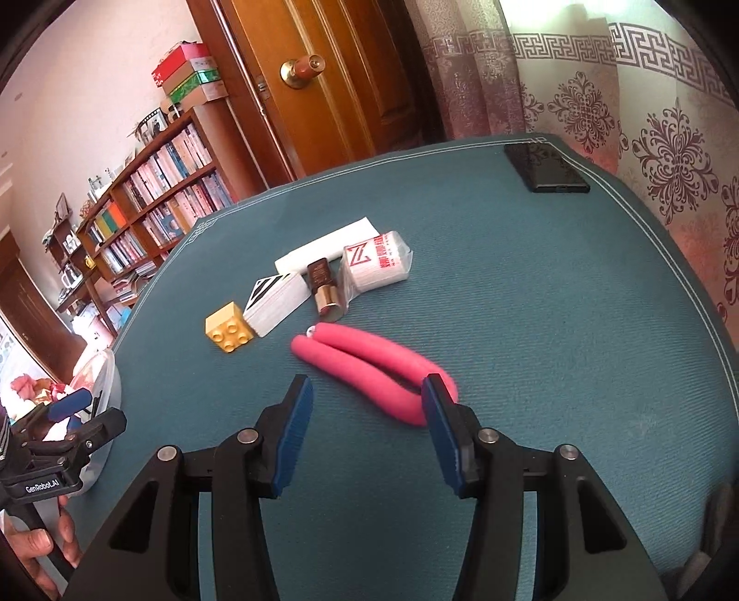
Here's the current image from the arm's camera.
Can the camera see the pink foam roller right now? Yes.
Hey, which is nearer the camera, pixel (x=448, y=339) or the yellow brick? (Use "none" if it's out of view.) pixel (x=448, y=339)
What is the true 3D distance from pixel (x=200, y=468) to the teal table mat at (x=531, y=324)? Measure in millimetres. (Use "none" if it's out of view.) 184
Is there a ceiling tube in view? No.
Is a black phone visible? Yes.
